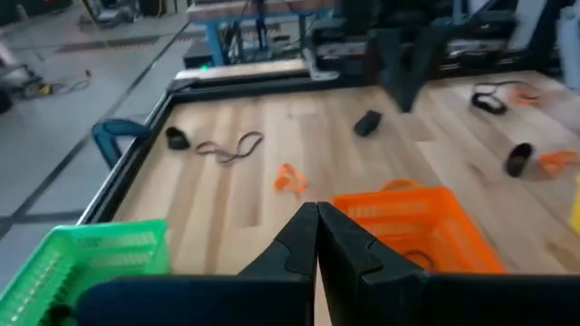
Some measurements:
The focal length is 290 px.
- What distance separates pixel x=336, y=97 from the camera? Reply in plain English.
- About 0.56 m from the camera.
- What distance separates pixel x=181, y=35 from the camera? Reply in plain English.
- About 4.30 m from the camera.
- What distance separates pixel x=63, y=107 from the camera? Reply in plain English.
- About 2.76 m from the camera.
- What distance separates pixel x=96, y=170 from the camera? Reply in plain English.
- About 1.95 m from the camera.
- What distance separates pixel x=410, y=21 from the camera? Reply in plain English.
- About 0.27 m from the camera.
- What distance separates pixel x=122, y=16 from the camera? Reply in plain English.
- About 4.99 m from the camera.
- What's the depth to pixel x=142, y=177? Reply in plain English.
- Around 0.42 m.
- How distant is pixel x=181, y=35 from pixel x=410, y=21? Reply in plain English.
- Straight line: 4.73 m.
